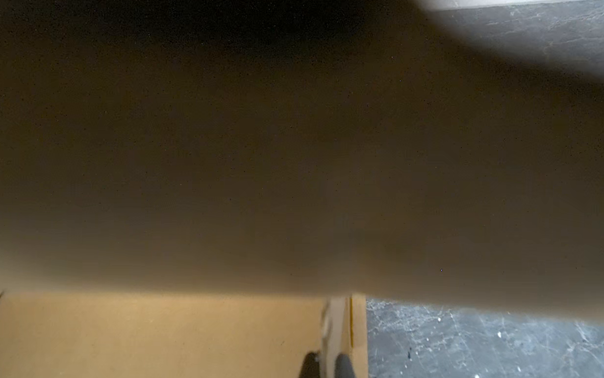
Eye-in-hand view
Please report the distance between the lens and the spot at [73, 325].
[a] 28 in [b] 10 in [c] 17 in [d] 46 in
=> [b] 10 in
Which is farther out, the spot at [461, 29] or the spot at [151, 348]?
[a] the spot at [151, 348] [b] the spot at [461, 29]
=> [b] the spot at [461, 29]
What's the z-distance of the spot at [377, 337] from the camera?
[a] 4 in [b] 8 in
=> [b] 8 in
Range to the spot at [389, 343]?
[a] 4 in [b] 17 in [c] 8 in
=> [c] 8 in
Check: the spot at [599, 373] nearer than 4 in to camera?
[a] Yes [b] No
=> [b] No
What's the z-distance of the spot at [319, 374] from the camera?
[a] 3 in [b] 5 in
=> [a] 3 in
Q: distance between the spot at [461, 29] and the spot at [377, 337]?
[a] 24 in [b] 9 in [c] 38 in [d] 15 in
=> [d] 15 in
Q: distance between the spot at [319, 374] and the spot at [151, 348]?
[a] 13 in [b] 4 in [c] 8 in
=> [c] 8 in
